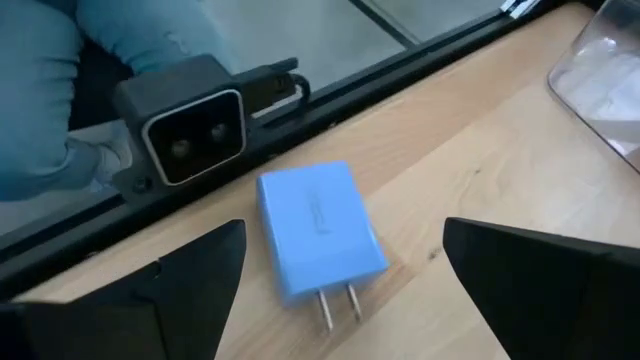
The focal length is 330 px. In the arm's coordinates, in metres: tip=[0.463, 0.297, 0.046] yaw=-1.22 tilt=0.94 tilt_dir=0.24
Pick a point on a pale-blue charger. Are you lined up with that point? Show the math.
Pale-blue charger: at (320, 227)
Spot straight below the gripper: (334, 261)
Gap right in the picture ~ -0.005 m
Gap up in the picture ~ 0.015 m
Picture right, in the arm's axes = (cos(yaw), sin(yaw)) = (cos(-1.22), sin(-1.22)) = (0.344, -0.939)
Picture up, in the arm's axes = (-sin(yaw), cos(yaw)) = (0.939, 0.344)
Move = gap right * picture right + gap up * picture up = -0.005 * (0.344, -0.939) + 0.015 * (0.939, 0.344) = (0.012, 0.010) m
New position = tip + move = (0.463, 0.297) + (0.012, 0.010) = (0.475, 0.307) m
Length of the move = sqrt(0.012**2 + 0.010**2) = 0.016 m
Lined up (within 0.02 m)? 0.016 < 0.02, so yes
